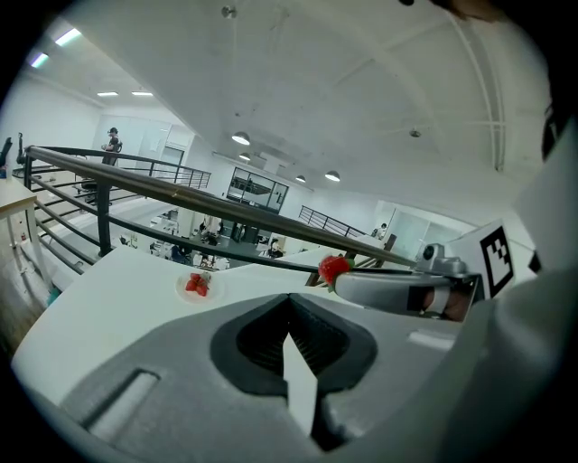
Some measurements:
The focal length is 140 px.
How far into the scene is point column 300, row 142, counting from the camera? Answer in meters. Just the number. 4.69
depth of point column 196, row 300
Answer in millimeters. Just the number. 324
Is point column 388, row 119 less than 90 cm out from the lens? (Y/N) N
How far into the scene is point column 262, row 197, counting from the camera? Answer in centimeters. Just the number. 716
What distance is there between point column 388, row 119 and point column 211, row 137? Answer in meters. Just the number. 5.72
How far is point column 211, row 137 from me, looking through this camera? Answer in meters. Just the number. 4.23
